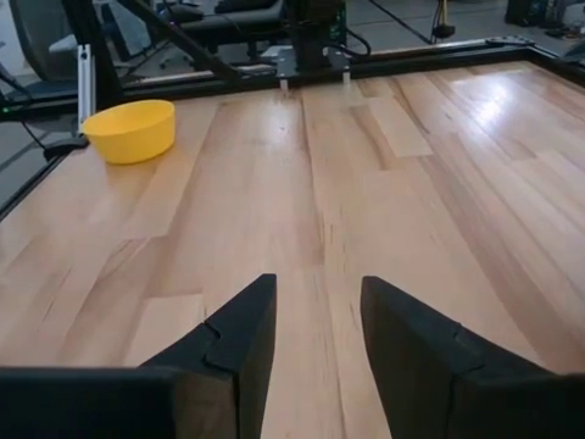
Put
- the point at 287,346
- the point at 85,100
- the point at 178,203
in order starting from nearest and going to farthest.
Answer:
the point at 287,346, the point at 178,203, the point at 85,100

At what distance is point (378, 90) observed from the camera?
0.64m

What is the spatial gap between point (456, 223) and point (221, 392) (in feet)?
1.04

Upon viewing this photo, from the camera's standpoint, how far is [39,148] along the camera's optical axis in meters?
0.66

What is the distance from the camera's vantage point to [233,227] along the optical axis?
36.4 cm

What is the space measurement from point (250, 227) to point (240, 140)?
8.01 inches

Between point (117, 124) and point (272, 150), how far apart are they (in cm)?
23.4

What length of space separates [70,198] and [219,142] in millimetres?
195

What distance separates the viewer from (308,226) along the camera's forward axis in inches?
13.88

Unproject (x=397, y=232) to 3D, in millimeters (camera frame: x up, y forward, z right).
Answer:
(-11, 331, 88)

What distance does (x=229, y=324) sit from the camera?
0.239 feet

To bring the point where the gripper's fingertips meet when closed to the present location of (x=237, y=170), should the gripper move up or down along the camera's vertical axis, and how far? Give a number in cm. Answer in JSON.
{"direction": "up", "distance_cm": 7.6}

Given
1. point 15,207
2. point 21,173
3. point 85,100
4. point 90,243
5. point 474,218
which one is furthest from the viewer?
point 85,100

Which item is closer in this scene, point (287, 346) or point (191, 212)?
point (287, 346)

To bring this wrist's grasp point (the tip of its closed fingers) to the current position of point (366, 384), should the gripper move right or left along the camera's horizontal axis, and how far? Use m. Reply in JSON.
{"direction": "right", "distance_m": 0.032}

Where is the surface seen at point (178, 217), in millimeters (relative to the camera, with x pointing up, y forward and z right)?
(2, 388, -112)

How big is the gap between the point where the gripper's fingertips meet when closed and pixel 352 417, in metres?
0.13

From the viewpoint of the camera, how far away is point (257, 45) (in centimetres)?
108.1

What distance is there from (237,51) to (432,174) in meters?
0.83

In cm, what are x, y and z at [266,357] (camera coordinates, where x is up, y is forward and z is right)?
(-3.0, 8.6, -0.6)

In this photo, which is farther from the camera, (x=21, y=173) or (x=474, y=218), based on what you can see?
(x=21, y=173)

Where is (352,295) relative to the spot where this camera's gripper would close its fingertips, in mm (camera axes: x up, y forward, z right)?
(-34, 169, 32)

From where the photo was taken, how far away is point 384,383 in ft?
0.29

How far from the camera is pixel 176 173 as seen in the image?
469 millimetres

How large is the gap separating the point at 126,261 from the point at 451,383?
0.32m

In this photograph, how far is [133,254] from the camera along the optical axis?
13.64 inches

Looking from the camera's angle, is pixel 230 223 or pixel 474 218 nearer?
pixel 474 218
